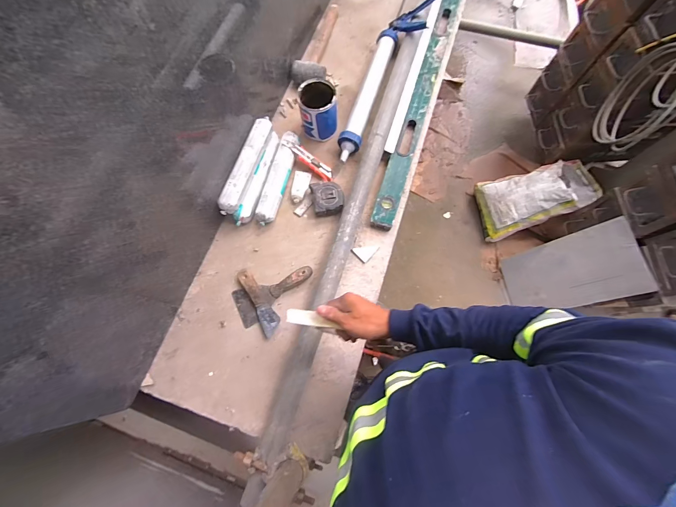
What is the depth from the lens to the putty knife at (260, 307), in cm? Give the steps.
Edges: (242, 269), (273, 334)
Physical size across the view ≈ 17.1 cm
Size in pixels = √((273 − 242)² + (334 − 269)²) = 72 px
Focal length ≈ 310 px
Depth = focal length × physical size / size in pixels = 310 × 17.1 / 72 = 73.6 cm
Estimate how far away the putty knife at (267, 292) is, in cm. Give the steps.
Edges: (243, 326), (311, 267)
Physical size across the view ≈ 21.6 cm
Size in pixels = √((311 − 243)² + (326 − 267)²) = 90 px
Depth = focal length × physical size / size in pixels = 310 × 21.6 / 90 = 74.4 cm
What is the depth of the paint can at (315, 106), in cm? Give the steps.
Edges: (314, 78), (323, 141)
Physical size across the view ≈ 17.6 cm
Size in pixels = √((323 − 314)² + (141 − 78)²) = 64 px
Depth = focal length × physical size / size in pixels = 310 × 17.6 / 64 = 85.2 cm
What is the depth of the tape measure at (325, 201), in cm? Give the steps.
Edges: (327, 181), (327, 216)
Physical size across the view ≈ 8.9 cm
Size in pixels = 216 − 181 = 35 px
Depth = focal length × physical size / size in pixels = 310 × 8.9 / 35 = 78.8 cm
